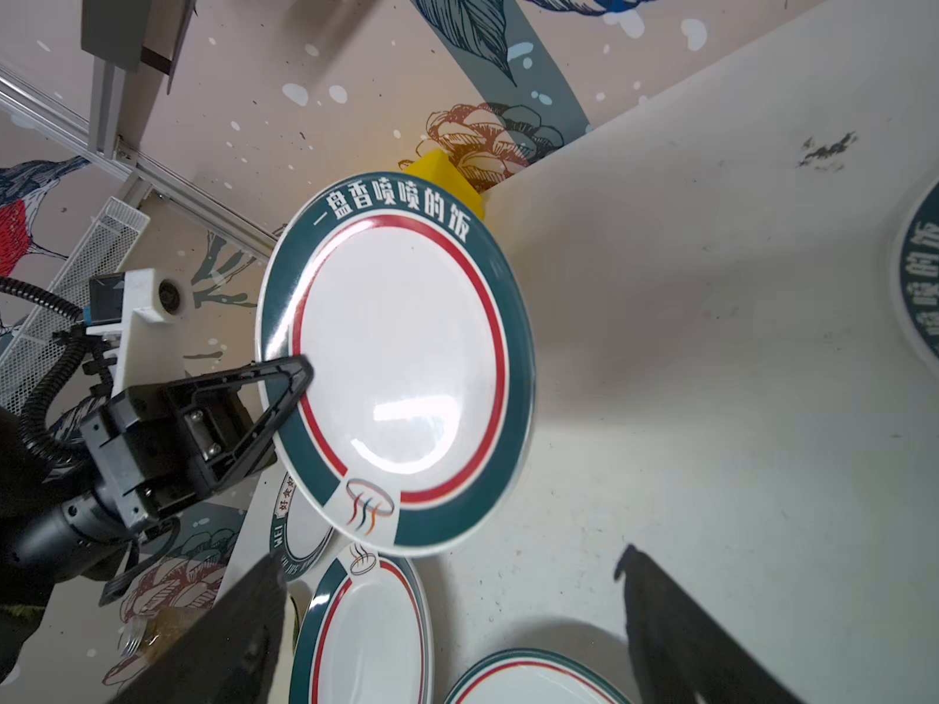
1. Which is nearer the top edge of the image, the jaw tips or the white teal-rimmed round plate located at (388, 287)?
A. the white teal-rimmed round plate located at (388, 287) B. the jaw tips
A. the white teal-rimmed round plate located at (388, 287)
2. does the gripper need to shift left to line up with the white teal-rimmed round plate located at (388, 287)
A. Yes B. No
A. Yes
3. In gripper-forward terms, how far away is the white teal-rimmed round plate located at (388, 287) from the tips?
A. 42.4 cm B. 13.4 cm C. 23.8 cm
B. 13.4 cm
